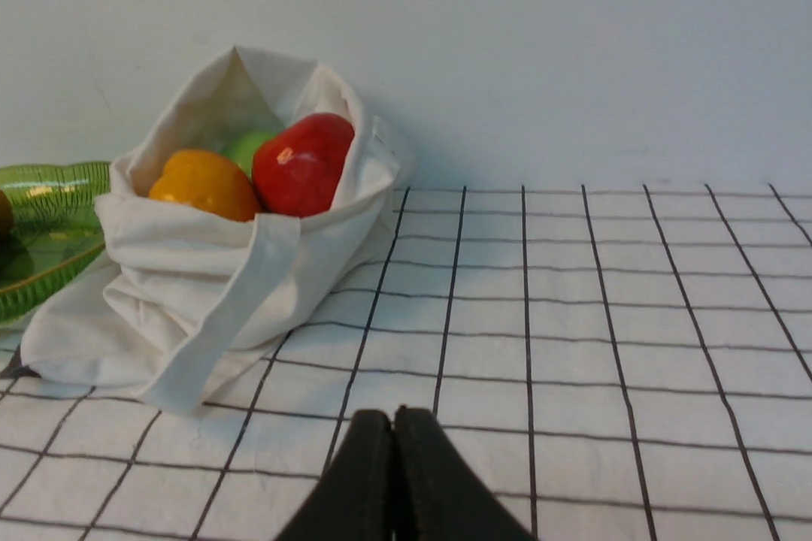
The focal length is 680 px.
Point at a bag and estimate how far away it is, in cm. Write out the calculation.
Position in the image: (203, 284)
Opposite edges: (80, 384), (355, 94)
Apparent span = √((355 − 80)² + (384 − 94)²) = 400 px
Physical span ≈ 24.9 cm
Depth = focal length × physical span / apparent span = 680 × 24.9 / 400 = 42.3 cm
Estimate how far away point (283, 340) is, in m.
0.42
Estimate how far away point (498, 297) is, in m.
0.45
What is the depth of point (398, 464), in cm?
9.8
